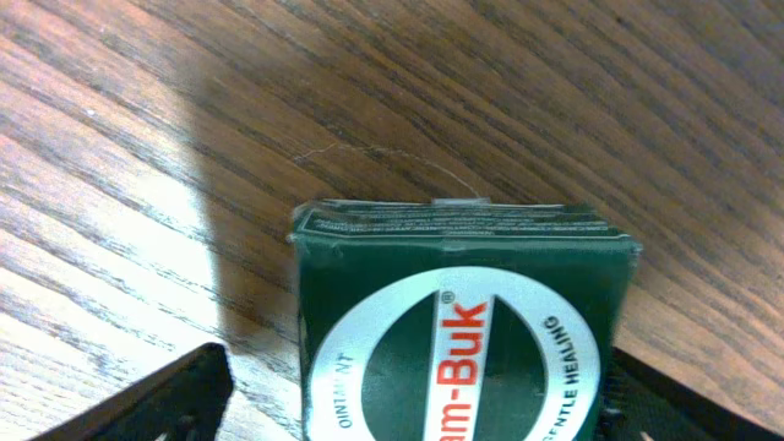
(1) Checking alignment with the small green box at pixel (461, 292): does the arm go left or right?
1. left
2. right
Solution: 2
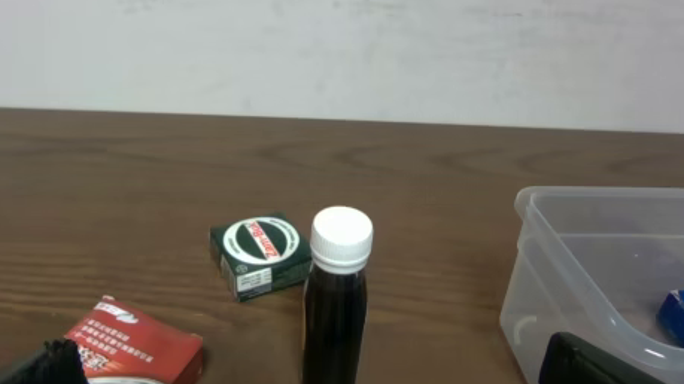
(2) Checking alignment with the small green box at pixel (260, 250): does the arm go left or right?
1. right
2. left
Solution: 2
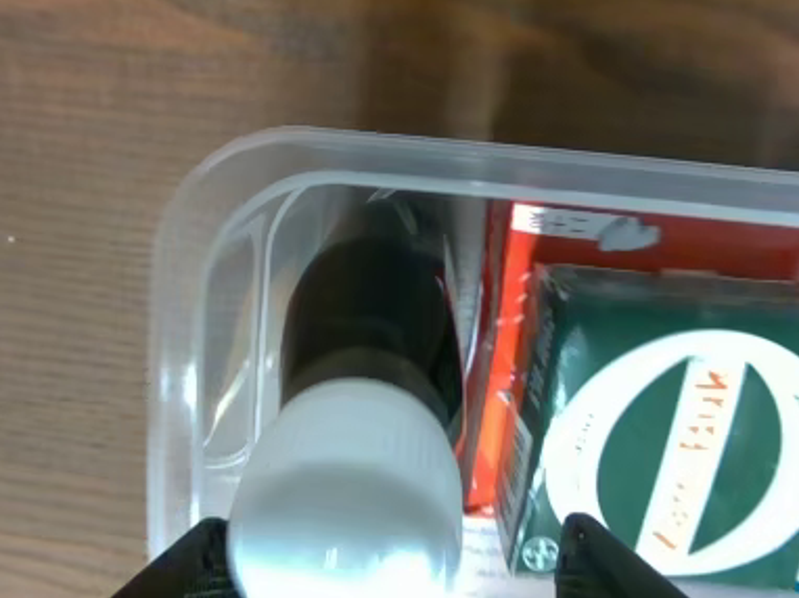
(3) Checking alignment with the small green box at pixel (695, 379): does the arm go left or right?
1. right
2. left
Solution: 1
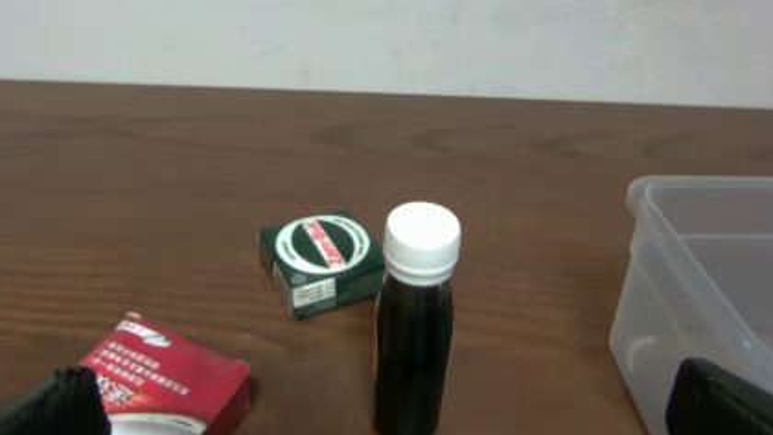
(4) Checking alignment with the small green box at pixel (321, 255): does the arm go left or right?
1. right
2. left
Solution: 2
